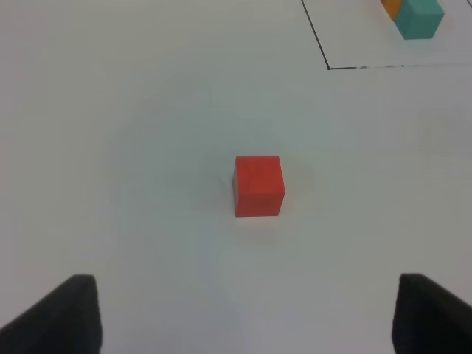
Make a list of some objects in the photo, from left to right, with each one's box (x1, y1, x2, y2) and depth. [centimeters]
red cube: [233, 156, 285, 217]; 37.0 cm
teal block: [395, 0, 445, 40]; 54.7 cm

